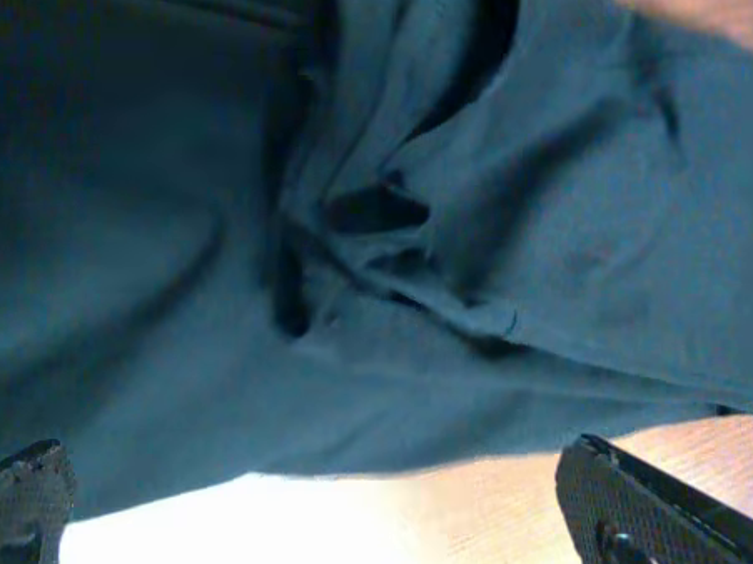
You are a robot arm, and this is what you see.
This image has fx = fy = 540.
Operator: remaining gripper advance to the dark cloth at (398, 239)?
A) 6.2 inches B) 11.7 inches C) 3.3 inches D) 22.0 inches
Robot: C
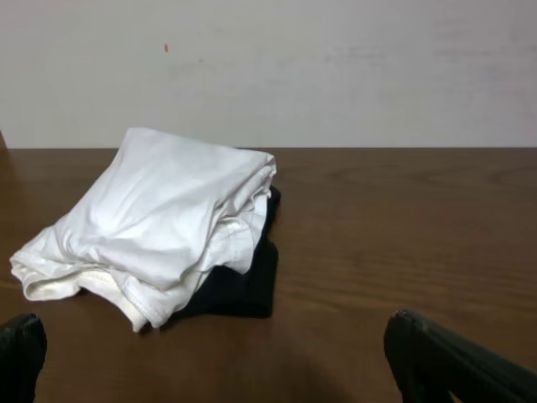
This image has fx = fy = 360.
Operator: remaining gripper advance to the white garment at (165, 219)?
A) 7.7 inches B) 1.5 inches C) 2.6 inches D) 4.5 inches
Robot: A
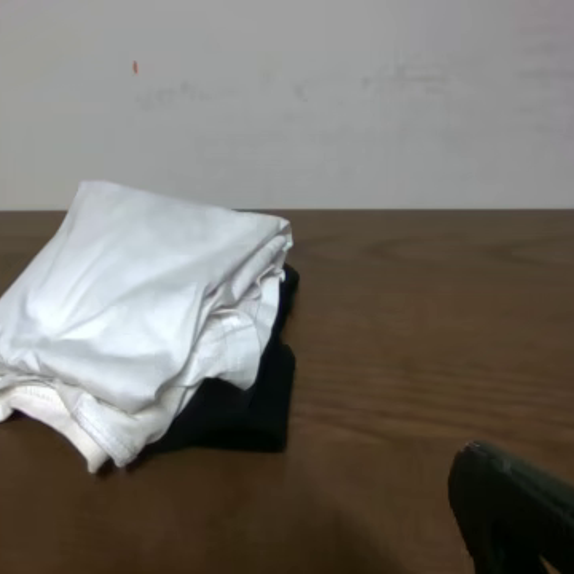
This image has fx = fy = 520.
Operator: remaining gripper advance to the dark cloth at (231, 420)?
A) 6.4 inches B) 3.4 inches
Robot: A
